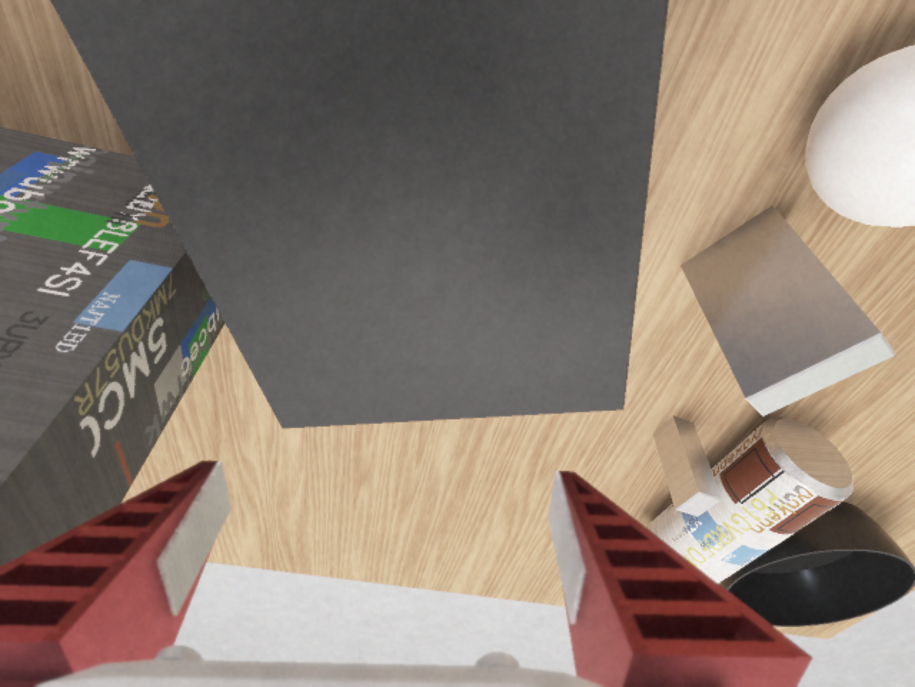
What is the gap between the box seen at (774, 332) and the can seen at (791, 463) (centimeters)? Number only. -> 10
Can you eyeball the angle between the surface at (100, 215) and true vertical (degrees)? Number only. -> 0
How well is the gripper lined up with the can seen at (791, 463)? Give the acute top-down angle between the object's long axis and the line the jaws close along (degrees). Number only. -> 74
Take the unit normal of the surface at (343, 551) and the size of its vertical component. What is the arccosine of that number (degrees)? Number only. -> 0
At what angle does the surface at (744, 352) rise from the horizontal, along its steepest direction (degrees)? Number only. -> 90
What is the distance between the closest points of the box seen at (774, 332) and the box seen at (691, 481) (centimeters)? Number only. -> 10
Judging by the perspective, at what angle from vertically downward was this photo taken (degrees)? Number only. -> 42
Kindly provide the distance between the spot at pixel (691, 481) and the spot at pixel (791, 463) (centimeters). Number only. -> 5
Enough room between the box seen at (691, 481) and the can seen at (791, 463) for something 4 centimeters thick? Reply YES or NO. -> NO
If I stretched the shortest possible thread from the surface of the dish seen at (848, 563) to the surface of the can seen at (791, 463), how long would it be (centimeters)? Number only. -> 1
